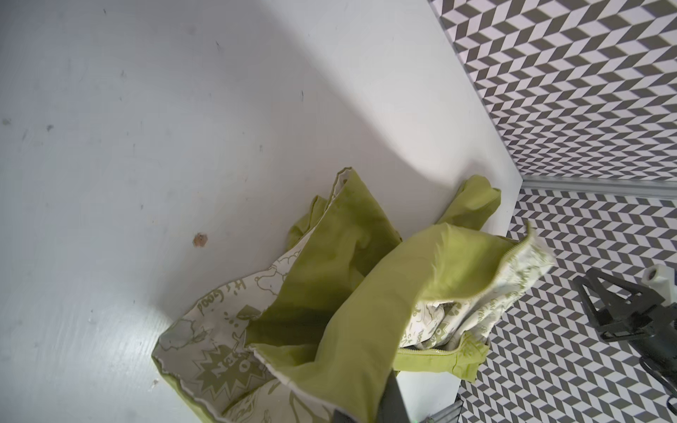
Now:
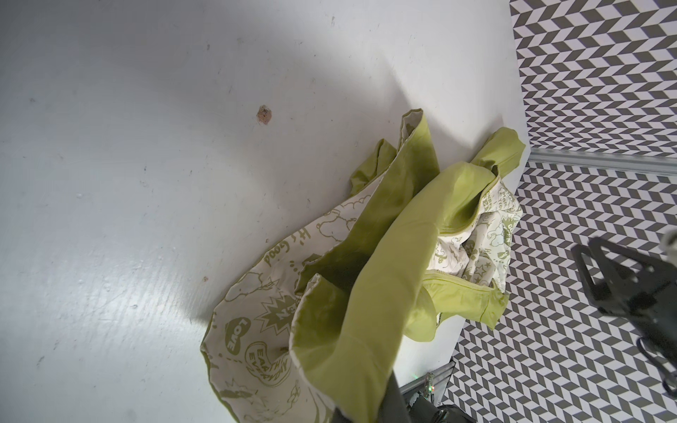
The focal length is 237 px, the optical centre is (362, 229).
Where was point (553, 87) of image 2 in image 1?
[524, 112]
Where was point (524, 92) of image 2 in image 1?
[496, 118]
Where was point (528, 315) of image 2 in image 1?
[535, 351]
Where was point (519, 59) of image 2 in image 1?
[481, 90]
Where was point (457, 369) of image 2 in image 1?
[465, 409]
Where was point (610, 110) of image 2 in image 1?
[591, 129]
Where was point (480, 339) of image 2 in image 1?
[485, 376]
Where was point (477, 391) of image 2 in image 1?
out of view
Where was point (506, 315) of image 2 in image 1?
[512, 351]
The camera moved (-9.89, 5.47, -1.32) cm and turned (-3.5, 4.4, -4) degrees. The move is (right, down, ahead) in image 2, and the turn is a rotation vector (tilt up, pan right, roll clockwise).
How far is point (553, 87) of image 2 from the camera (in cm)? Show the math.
Same point in image 1: (524, 112)
Lens distortion: small, but non-square pixels can throw off triangulation
Depth by eye ≈ 50.9 cm
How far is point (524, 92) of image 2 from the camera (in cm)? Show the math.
Same point in image 1: (496, 118)
Lens distortion: small, but non-square pixels can throw off triangulation
Depth by eye ≈ 55.0 cm
